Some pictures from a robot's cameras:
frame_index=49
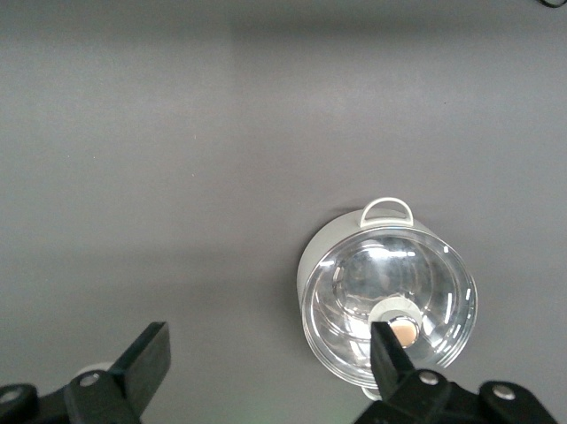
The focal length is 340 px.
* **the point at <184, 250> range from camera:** 59 centimetres
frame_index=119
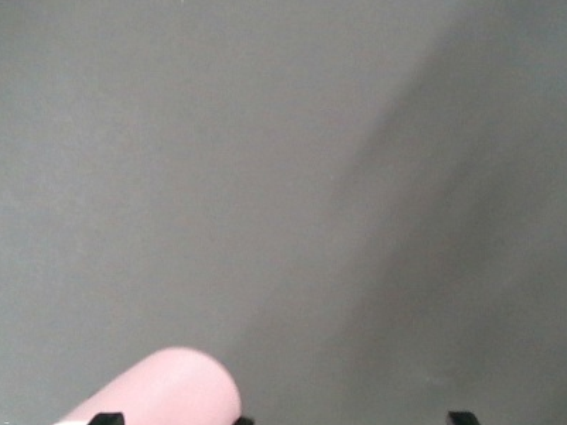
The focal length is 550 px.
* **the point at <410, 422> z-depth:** 70 centimetres
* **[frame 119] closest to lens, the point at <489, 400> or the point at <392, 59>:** the point at <392, 59>
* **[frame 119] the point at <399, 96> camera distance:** 55 centimetres
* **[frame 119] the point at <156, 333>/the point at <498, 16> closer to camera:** the point at <498, 16>
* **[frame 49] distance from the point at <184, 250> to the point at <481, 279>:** 52 centimetres
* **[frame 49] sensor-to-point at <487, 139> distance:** 55 centimetres
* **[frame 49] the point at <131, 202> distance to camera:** 58 centimetres
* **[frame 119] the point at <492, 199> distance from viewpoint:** 59 centimetres
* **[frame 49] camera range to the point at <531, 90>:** 54 centimetres
